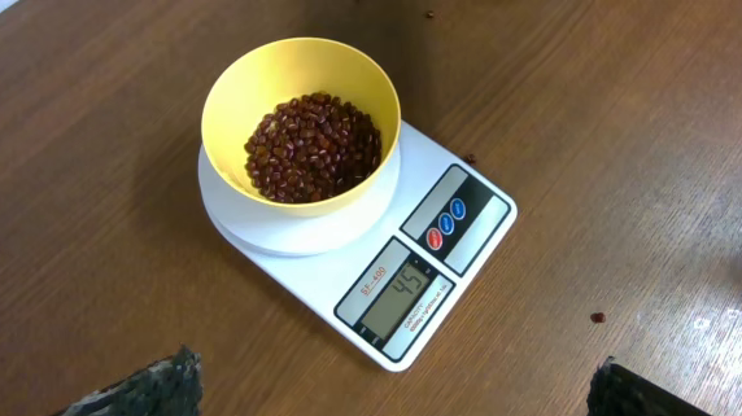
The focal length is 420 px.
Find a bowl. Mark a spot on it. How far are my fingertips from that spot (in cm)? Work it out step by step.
Where the fingertips would meet: at (397, 383), depth ≈ 9.5 cm
Bowl: at (295, 66), depth ≈ 28.7 cm
Ahead = object depth − fingertip depth = 28.7 − 9.5 = 19.2 cm
Right of the fingertips ≈ -7.2 cm
Down from the fingertips ≈ -14.9 cm
Distance = √(ahead² + right² + down²) = √(19.2² + (-7.2)² + (-14.9)²) = 25.3 cm
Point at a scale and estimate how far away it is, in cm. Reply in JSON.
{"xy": [379, 261], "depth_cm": 29.1}
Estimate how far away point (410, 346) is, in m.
0.279
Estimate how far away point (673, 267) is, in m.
0.317
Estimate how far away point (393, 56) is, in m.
0.375
